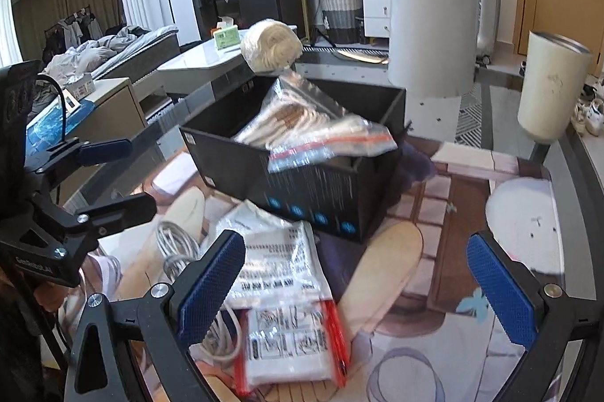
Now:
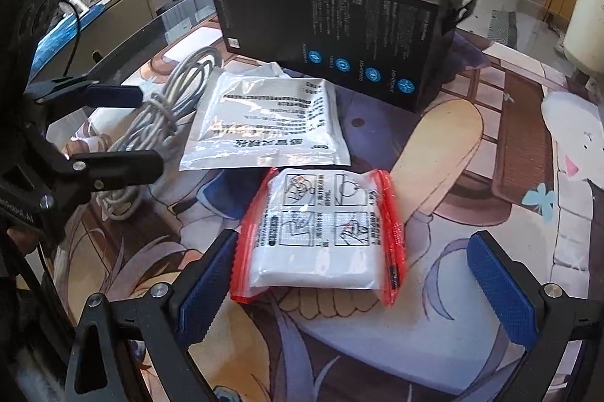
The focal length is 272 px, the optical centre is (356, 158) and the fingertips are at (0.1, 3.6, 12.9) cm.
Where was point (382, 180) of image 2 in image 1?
[327, 307]
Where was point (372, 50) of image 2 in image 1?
[315, 201]
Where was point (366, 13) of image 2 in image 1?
[304, 176]
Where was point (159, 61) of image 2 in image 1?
[150, 187]
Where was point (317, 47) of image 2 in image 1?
[274, 196]
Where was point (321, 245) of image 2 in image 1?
[288, 355]
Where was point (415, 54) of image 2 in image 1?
[348, 207]
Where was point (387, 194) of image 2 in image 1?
[332, 317]
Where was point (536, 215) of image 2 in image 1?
[469, 319]
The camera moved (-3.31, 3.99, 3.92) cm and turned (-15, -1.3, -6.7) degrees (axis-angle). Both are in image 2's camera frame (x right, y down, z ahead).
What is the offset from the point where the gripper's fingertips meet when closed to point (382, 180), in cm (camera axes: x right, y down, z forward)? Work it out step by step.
In image 1: (327, 307)
Lens distortion: too large to triangulate
Depth ≈ 12.2 cm
Right of the camera = (x - centre x) * depth / focal length = (382 - 356) * 12.2 / 272 = 1.2 cm
Down from the camera = (y - centre y) * depth / focal length = (180 - 158) * 12.2 / 272 = 1.0 cm
Offset = (right, down, depth) - fingertips = (1.2, 1.0, 12.2) - (0.1, 3.6, 12.9) = (1.1, -2.6, -0.7) cm
Between the fingers? no
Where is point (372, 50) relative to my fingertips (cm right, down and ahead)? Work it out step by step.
In image 1: (315, 201)
Lens distortion: too large to triangulate
Depth ≈ 14.4 cm
Right of the camera ≈ 0.9 cm
Down from the camera ≈ -6.1 cm
Offset = (right, down, depth) - fingertips = (0.9, -6.1, 14.4) - (0.1, 3.6, 12.9) = (0.8, -9.7, 1.5) cm
Between the fingers? no
